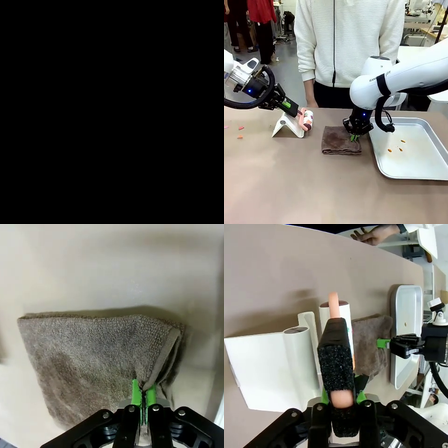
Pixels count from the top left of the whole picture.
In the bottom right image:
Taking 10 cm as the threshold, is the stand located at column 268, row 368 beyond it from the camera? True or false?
true
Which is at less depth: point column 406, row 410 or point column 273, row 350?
point column 406, row 410
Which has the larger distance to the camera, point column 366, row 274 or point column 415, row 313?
point column 415, row 313
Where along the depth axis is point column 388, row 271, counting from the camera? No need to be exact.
45 cm
